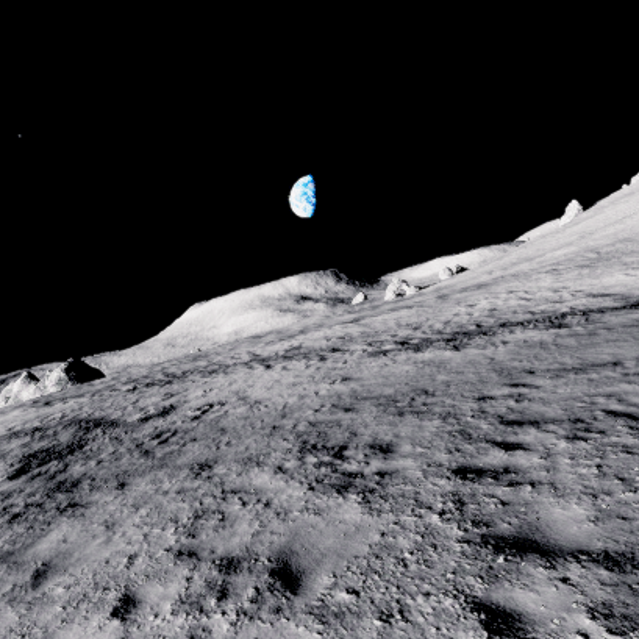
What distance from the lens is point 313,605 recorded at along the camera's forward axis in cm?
510

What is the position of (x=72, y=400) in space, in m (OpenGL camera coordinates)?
(-23.88, -7.74, -47.09)

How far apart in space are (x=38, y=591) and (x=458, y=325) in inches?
943

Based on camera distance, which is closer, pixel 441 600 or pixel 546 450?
pixel 441 600

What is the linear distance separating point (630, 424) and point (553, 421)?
1.17 meters

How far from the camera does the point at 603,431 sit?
7837mm

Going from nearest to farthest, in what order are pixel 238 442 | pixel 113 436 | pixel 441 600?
pixel 441 600
pixel 238 442
pixel 113 436

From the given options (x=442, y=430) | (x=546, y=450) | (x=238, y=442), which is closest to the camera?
(x=546, y=450)

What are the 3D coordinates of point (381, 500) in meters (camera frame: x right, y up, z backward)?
(0.83, -2.49, -7.21)

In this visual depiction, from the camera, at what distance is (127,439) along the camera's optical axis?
56.7 ft

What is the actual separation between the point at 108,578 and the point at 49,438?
1919cm

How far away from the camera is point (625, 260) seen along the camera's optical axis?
3380 centimetres

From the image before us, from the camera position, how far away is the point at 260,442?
12.2 m

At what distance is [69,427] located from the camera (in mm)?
25443

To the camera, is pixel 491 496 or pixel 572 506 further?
pixel 491 496

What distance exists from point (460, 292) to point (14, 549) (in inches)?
1783

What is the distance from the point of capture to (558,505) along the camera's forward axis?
5974 millimetres

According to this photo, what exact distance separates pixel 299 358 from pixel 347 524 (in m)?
25.5

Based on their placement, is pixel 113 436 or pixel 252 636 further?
pixel 113 436

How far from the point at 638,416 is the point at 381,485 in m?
4.08

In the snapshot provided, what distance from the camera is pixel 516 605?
447 cm

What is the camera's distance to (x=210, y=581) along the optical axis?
6021 millimetres

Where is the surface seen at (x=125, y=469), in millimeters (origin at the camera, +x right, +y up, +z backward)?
(-5037, -3831, -12834)
